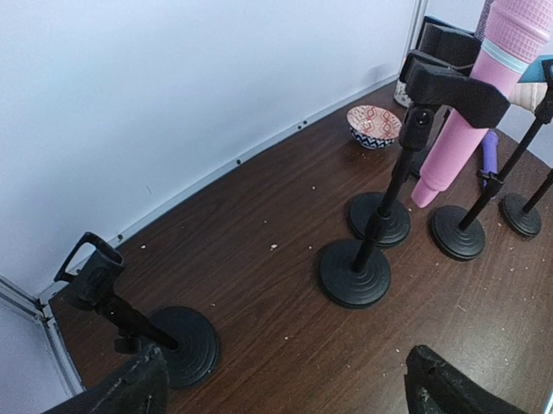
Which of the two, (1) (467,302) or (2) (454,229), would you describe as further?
(2) (454,229)

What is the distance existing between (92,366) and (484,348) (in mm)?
573

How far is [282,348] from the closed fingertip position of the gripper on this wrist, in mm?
284

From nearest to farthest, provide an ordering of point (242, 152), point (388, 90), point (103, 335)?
point (103, 335) < point (242, 152) < point (388, 90)

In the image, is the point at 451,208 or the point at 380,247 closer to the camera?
the point at 380,247

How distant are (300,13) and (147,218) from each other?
1.536 ft

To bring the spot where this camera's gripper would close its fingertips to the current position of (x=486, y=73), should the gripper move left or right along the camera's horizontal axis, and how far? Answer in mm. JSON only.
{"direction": "right", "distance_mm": 137}

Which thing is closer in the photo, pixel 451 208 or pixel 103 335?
pixel 103 335

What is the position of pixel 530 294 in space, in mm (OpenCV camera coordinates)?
(442, 141, 379)

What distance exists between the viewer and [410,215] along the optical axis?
0.48 m

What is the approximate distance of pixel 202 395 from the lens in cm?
30.9

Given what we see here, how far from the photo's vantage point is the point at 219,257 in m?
0.43

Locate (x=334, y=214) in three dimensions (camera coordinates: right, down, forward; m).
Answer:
(0.085, -0.002, 0.482)

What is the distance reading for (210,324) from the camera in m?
0.36

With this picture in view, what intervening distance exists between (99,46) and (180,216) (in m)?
0.30

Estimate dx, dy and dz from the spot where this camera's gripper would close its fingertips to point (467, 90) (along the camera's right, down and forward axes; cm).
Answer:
(12.4, -13.9, 6.7)

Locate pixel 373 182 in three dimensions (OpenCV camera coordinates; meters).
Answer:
(0.168, -0.063, 0.526)

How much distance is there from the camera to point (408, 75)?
0.17m

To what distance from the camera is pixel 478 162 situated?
1.896 feet

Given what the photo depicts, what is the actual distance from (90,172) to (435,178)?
440mm

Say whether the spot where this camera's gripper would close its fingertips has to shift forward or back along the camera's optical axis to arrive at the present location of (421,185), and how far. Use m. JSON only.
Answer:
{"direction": "forward", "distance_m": 0.163}

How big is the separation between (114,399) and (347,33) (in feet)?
2.37

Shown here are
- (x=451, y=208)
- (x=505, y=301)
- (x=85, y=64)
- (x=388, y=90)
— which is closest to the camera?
(x=85, y=64)

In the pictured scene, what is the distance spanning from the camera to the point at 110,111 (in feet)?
1.09

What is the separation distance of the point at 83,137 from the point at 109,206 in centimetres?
13.5

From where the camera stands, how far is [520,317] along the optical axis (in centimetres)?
35.7

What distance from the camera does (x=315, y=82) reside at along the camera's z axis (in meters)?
0.61
